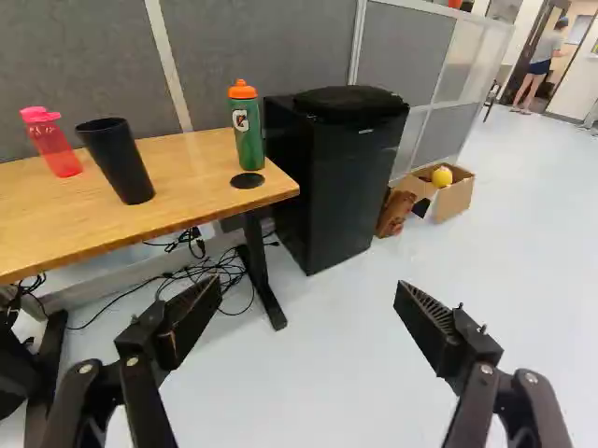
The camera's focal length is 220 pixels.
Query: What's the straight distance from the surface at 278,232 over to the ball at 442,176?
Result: 114 cm
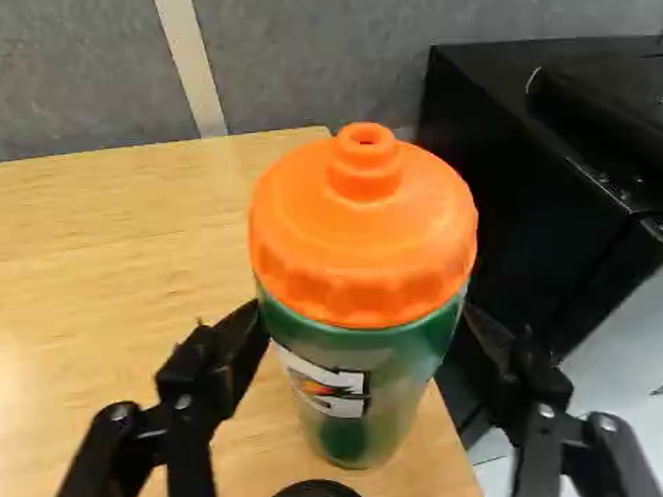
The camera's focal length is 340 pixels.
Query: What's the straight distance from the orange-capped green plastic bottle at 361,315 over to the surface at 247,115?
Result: 48 cm
